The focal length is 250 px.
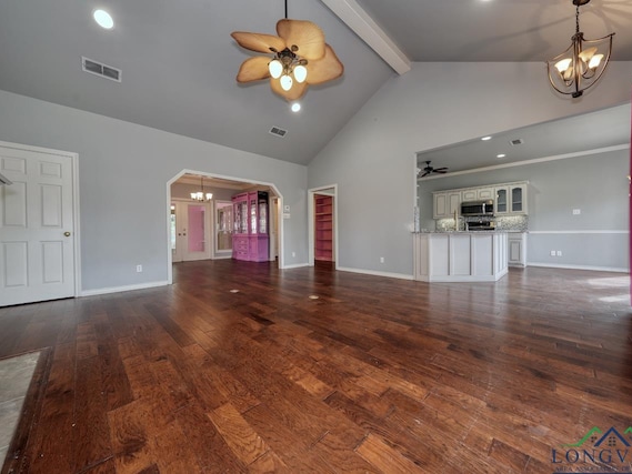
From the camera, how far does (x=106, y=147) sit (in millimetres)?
3980

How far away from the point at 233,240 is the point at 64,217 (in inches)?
207

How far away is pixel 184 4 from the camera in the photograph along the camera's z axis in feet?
9.82

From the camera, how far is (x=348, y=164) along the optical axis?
589cm

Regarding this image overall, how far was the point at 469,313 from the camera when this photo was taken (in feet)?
8.99

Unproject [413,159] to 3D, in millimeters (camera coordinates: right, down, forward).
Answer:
(1862, -1484, 4743)

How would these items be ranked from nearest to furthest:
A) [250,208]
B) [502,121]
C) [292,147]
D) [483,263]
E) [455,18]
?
[455,18] < [502,121] < [483,263] < [292,147] < [250,208]

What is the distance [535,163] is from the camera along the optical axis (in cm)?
657

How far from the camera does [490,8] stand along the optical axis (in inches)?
107

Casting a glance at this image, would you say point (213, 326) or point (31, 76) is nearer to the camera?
point (213, 326)

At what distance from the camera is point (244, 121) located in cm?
491

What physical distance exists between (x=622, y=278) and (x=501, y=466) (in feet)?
21.2

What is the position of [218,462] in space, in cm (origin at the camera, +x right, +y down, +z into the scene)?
(-39, 90, 99)

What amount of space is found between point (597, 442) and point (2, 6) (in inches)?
226

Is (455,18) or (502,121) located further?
(502,121)

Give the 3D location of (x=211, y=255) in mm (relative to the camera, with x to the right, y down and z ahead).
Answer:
(-3717, 671, 8882)

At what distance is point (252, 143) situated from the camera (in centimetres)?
555

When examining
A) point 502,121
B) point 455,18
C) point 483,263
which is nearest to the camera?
point 455,18

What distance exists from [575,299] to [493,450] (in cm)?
352

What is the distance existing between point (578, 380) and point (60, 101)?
20.6ft

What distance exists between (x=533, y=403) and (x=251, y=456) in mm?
1437

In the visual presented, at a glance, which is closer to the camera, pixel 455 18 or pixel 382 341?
pixel 382 341

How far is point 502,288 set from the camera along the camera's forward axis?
3.96 m
